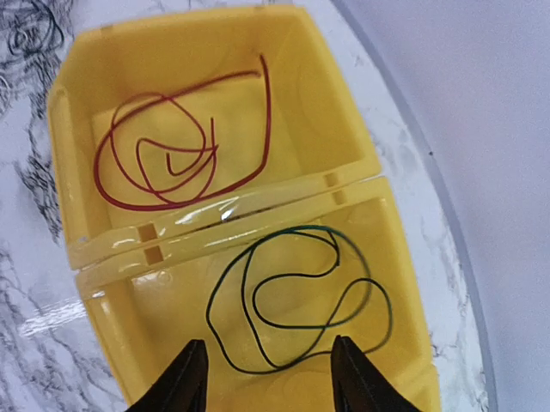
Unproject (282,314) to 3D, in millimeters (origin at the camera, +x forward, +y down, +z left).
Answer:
(199, 78, -10)

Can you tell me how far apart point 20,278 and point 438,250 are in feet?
1.165

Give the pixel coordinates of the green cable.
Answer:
(296,296)

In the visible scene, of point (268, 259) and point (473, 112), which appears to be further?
point (473, 112)

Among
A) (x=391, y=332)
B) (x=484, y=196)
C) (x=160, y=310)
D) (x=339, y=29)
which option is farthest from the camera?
(x=339, y=29)

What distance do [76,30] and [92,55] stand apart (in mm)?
116

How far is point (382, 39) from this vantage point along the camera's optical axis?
11.09 inches

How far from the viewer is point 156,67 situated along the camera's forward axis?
16.8cm

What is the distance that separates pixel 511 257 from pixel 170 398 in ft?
1.056

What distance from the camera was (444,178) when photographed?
285 millimetres

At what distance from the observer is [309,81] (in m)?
0.172

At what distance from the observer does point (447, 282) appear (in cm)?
25.0

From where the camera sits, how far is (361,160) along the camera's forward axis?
0.486 feet

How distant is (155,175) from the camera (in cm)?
19.1

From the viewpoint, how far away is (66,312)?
16.0 cm

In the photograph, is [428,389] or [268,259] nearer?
[428,389]

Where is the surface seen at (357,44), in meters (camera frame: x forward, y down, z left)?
(0.272, -0.168, -0.094)

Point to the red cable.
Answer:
[163,159]

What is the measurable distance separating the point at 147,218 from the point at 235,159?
2.90 inches
